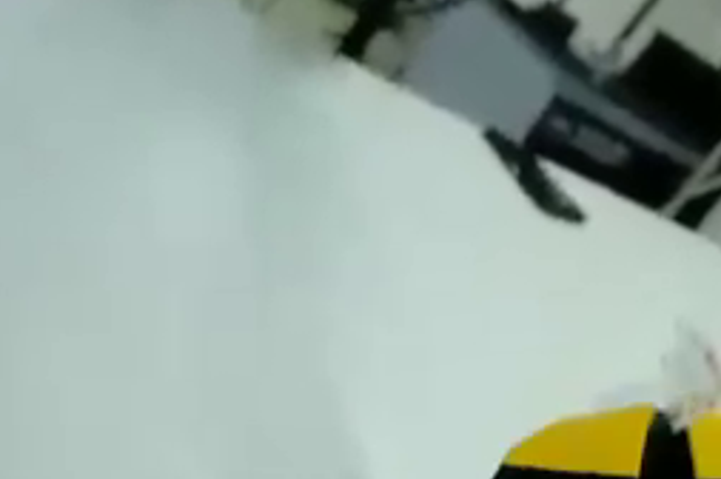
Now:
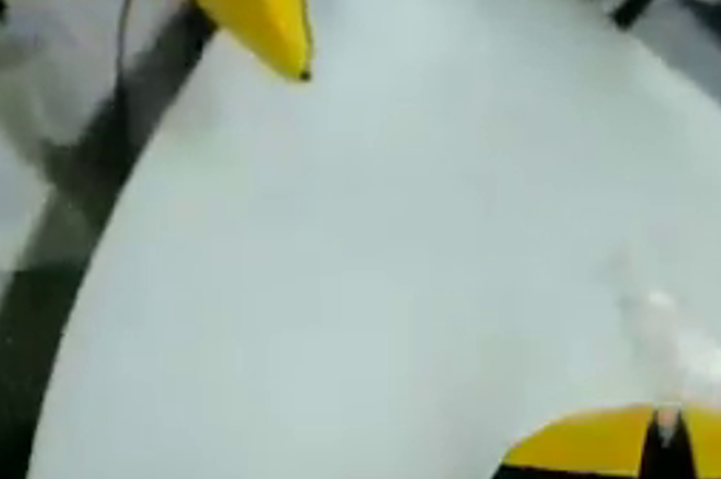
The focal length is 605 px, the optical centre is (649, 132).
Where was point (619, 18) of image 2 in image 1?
[349, 41]
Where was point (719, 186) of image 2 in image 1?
[373, 233]
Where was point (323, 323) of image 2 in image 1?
out of view
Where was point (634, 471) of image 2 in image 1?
on the gripper
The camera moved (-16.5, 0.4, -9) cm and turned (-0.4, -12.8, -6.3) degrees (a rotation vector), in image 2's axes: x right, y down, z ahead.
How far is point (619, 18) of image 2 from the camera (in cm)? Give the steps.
In image 1: (349, 41)
Lens distortion: too large to triangulate
Depth by eye ≈ 90.0 cm
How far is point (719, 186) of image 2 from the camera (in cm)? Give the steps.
In image 1: (373, 233)
Lens distortion: too large to triangulate
Depth by eye ≈ 50.2 cm
